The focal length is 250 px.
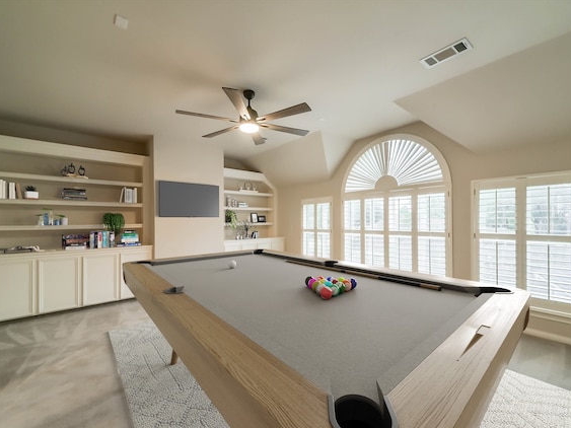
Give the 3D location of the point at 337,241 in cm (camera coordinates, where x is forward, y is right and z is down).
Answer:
(462, 96, 52)

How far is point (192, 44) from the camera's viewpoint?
189 centimetres

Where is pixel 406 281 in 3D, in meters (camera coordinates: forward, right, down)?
(1.67, 0.81, 0.45)

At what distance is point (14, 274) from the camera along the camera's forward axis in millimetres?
2995

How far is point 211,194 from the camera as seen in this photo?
4456 millimetres

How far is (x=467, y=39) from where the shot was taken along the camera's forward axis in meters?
1.84

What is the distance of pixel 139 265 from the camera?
2.16 m

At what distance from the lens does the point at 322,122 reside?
11.4 ft

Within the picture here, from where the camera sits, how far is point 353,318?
110cm

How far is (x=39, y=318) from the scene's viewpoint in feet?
10.2

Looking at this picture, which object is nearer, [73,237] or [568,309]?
[568,309]

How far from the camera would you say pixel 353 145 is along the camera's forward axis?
435cm

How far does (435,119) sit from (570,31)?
44.9 inches

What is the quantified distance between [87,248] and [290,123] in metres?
3.37

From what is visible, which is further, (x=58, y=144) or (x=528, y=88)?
(x=58, y=144)

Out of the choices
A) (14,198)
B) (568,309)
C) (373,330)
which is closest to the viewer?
(373,330)

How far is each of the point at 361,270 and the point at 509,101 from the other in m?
2.22

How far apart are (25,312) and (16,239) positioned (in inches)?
39.3

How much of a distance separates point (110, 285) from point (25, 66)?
9.05 feet

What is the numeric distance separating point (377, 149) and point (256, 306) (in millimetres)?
3542

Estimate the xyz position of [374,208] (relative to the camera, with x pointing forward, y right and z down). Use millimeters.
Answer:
(4062, 1450, -90)

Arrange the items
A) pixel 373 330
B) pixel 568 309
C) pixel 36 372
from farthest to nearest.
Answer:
pixel 568 309, pixel 36 372, pixel 373 330

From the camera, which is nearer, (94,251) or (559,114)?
(559,114)
